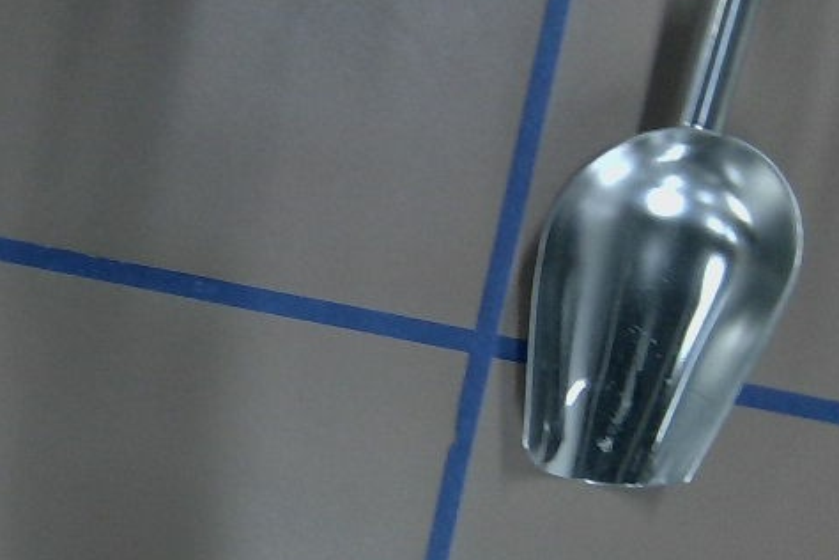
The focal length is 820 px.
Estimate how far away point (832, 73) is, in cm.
34.9
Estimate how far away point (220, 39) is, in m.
0.344
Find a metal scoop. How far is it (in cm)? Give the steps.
Position in the image: (671, 240)
Endpoints: (602, 156), (801, 248)
Size in pixels = sqrt((801 - 602)**2 + (248 - 156)**2) = 219 px
Physical size ~ 8.3 cm
Distance from the camera = focal length * physical size / size in pixels = 820 * 8.3 / 219 = 31.1 cm
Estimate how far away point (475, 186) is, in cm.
34.8
